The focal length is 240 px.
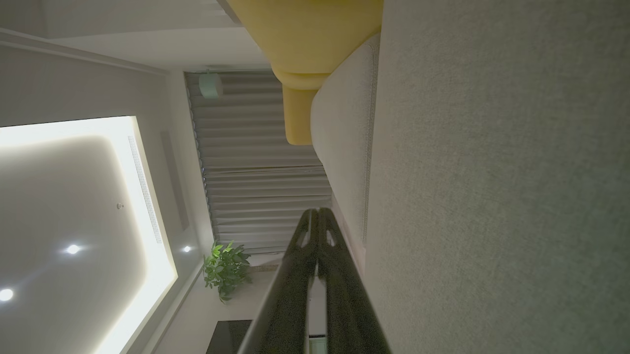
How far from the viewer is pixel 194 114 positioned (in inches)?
139.91

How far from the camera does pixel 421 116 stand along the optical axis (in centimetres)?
21.5

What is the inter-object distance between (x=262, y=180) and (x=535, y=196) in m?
3.92

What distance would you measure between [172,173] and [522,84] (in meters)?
4.12

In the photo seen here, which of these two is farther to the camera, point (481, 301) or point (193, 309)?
point (193, 309)

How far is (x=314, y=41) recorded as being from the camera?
2.292 ft

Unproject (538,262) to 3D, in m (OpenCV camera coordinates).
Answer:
(0.109, 0.032, 0.115)

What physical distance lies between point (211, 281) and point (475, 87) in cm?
385.3

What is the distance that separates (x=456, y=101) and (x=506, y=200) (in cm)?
7.8

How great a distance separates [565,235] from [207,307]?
378.4 cm

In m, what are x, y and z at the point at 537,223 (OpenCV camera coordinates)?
(0.108, 0.013, 0.115)

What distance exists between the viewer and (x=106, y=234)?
8.189ft

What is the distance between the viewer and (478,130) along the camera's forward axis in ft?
0.49

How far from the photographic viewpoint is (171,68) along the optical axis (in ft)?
9.89

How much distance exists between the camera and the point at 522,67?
0.12 m

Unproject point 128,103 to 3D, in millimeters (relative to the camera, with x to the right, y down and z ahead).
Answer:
(-2090, -1042, 2657)

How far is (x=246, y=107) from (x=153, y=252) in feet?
7.92

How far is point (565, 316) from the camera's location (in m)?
0.10

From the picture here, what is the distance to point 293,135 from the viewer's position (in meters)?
2.90

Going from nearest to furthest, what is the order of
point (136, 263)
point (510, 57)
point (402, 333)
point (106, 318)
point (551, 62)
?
point (551, 62)
point (510, 57)
point (402, 333)
point (106, 318)
point (136, 263)

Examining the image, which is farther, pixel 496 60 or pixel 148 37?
pixel 148 37

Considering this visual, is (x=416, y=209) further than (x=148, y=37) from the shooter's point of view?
No

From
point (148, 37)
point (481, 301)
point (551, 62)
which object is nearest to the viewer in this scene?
point (551, 62)
